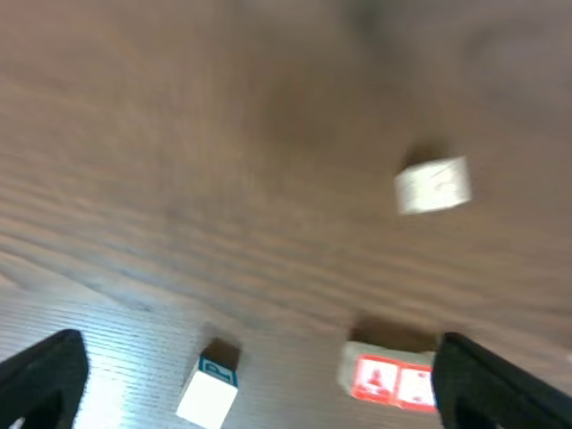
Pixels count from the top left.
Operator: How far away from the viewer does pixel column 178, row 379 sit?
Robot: approximately 27.5 centimetres
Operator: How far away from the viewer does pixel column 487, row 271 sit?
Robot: approximately 32.2 centimetres
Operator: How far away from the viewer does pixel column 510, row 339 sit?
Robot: approximately 32.4 centimetres
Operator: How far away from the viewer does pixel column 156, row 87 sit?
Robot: approximately 27.7 centimetres
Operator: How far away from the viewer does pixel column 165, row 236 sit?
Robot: approximately 27.5 centimetres
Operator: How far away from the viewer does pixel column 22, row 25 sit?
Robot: approximately 26.1 centimetres
